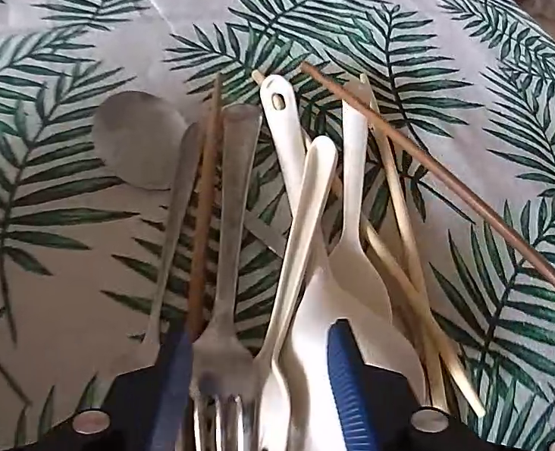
Q1. Give the range difference of the spot at pixel (385, 2) relative to the spot at pixel (424, 142). Measure in mm. No need to be exact.
A1. 65 mm.

Q2. distance camera the spot at pixel (496, 151)
Measure in mm. No need to be exact.
A2. 236 mm.

Q3. Tell me if the spot at pixel (7, 420) is farther away than the spot at pixel (130, 401).
A3. Yes.

Q4. what depth is the spot at pixel (92, 36) at
Measure in mm. No need to be exact.
A4. 236 mm.

Q5. Give the depth of the spot at pixel (425, 111) relative to the camera. Measure in mm. No need to be exact.
A5. 241 mm.

